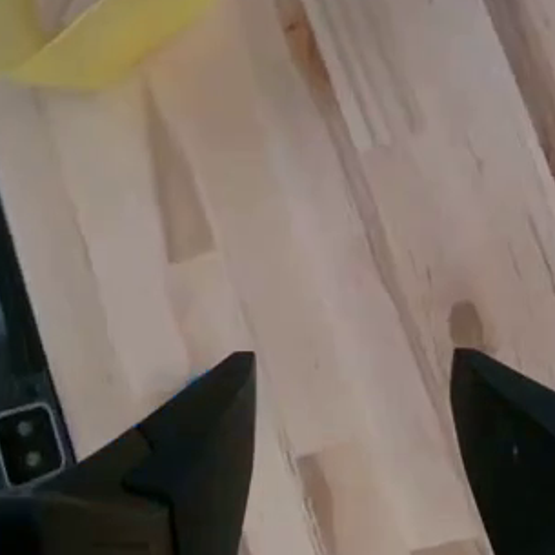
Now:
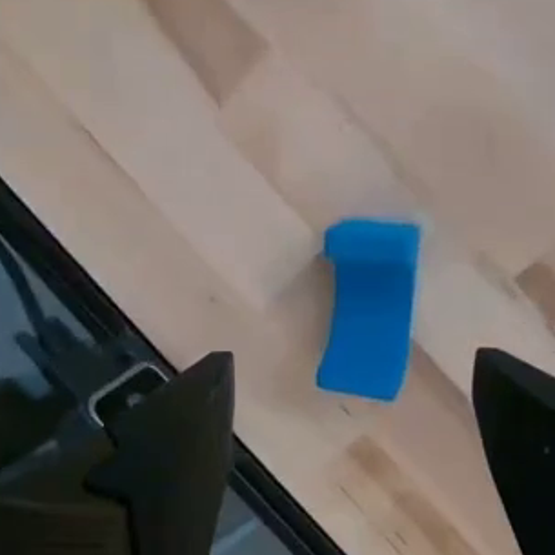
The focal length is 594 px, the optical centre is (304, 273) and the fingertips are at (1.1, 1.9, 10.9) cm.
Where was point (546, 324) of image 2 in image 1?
[304, 496]
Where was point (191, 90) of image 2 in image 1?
[157, 245]
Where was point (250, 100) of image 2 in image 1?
[189, 272]
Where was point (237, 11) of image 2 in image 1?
[205, 214]
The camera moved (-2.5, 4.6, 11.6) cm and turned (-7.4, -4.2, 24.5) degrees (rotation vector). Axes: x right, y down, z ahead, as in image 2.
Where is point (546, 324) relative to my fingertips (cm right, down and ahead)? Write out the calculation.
Same point in image 1: (304, 496)
Lens distortion: small
Without the rotation = (304, 496) rotated by (7.4, 4.2, -24.5) degrees = (420, 387)
Shift in x = 420 − 546 = -126 px
Pixels from centre = 420 − 304 = 116 px
Depth = (focal length × move right − pixels from centre × move ahead) / shift = (594 × (-2.5) − 116 × 11.6) / (-126) = (-1485 − 1345.6) / (-126) = -2830.6 / (-126) = 22.5 cm
Right of the camera = (x − centre x) × depth / focal length = (546 − 304) × 22.5 / 594 = 9.2 cm
Down from the camera = (y − centre y) × depth / focal length = (324 − 273) × 22.5 / 594 = 1.9 cm
From the fingertips = (right, down, depth) − fingertips = (9.2, 1.9, 22.5) − (1.1, 1.9, 10.9) = (8.1, 0.0, 11.6) cm
Would the fingertips close on that exact spot? no
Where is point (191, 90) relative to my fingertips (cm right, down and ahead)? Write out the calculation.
Same point in image 1: (157, 245)
Lens distortion: small
Without the rotation = (157, 245) rotated by (7.4, 4.2, -24.5) degrees = (186, 225)
Shift in y = 225 − 90 = 135 px
Pixels from centre = 225 − 273 = -48 px
Depth = (focal length × move down − pixels from centre × move ahead) / shift = (594 × 4.6 − (-48) × 11.6) / 135 = (2732.4 − (-556.8)) / 135 = 3289.2 / 135 = 24.4 cm
Right of the camera = (x − centre x) × depth / focal length = (191 − 304) × 24.4 / 594 = -4.6 cm
Down from the camera = (y − centre y) × depth / focal length = (90 − 273) × 24.4 / 594 = -7.5 cm
From the fingertips = (right, down, depth) − fingertips = (-4.6, -7.5, 24.4) − (1.1, 1.9, 10.9) = (-5.7, -9.4, 13.5) cm
Would the fingertips close on that exact spot? no
